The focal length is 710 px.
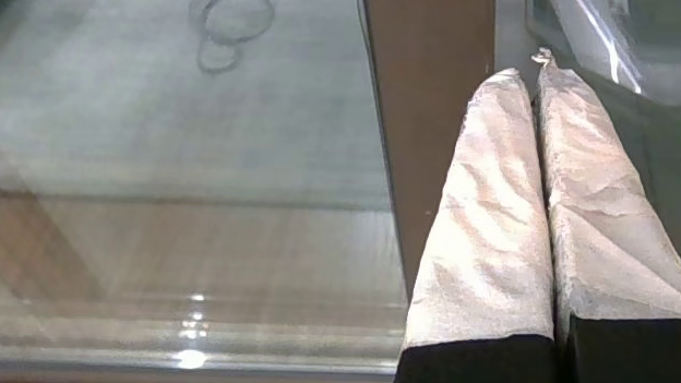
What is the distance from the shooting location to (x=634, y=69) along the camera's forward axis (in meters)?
0.560

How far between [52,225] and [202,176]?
0.215 metres

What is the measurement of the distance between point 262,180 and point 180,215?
125 mm

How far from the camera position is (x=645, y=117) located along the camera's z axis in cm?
60.3

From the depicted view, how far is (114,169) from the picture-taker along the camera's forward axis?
2.529 ft

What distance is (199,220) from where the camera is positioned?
2.723ft

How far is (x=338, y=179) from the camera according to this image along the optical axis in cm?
74.1

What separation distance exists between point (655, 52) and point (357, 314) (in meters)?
0.582

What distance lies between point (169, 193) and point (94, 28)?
0.762 feet

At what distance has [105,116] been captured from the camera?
698 millimetres

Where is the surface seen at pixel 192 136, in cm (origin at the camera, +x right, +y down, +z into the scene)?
(-13.7, -5.3, 70.7)

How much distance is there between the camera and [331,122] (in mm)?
669

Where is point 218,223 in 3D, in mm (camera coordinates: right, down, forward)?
(-130, 33, 830)

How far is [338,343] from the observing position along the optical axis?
1.044m

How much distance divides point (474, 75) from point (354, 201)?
30.7 centimetres

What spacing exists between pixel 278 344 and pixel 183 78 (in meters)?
0.560

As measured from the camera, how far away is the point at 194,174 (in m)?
0.759

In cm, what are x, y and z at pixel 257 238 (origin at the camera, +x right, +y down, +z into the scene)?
(-9.1, 5.2, 84.9)
